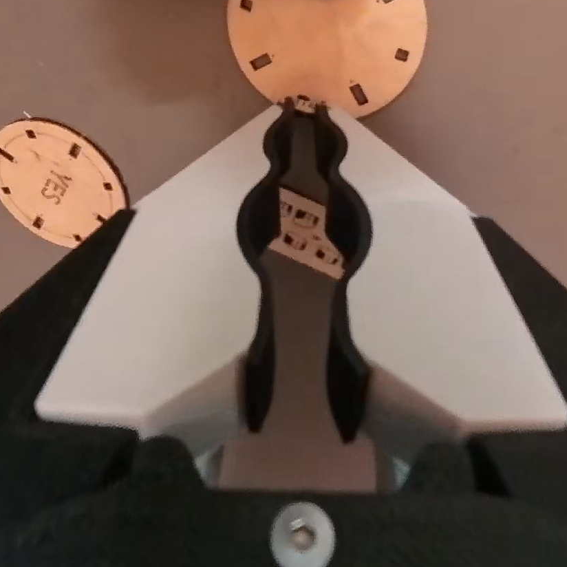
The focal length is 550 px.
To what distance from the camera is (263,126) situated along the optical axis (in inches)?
4.51

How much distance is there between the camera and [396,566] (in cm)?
5.5

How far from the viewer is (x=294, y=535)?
59mm

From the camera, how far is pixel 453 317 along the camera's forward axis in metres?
0.078

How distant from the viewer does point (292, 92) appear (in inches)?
5.89

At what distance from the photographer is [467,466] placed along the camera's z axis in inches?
2.51

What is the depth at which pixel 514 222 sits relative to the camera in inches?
6.37

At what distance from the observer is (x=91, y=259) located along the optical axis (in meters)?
0.088

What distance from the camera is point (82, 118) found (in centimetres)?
17.7
